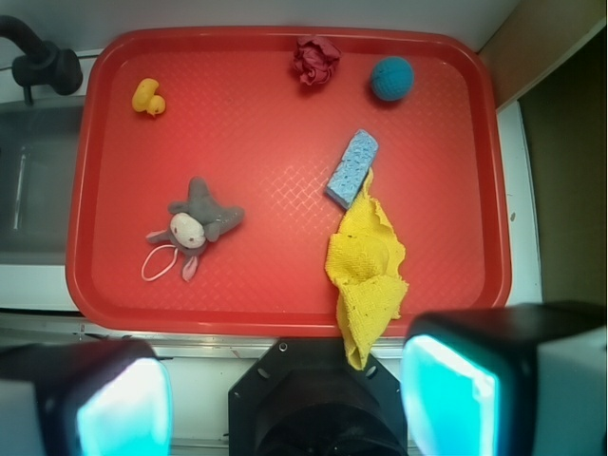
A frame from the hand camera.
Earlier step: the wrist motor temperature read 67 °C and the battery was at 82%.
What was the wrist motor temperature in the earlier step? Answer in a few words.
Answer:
67 °C
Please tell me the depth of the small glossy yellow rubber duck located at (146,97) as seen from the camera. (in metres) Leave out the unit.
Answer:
0.294
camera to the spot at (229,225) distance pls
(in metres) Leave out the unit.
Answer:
0.288
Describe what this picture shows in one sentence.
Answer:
A robot gripper is over a red tray holding a few small items, including a plush toy, a sponge and a cloth, next to a sink.
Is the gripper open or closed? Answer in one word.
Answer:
Open
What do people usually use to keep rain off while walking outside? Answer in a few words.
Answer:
An umbrella
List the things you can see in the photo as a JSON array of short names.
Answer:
["tray", "rubber duck", "crumpled dark red item", "ball", "sponge", "cloth", "plush toy", "faucet", "sink", "gripper"]
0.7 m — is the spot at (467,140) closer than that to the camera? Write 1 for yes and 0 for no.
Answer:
1
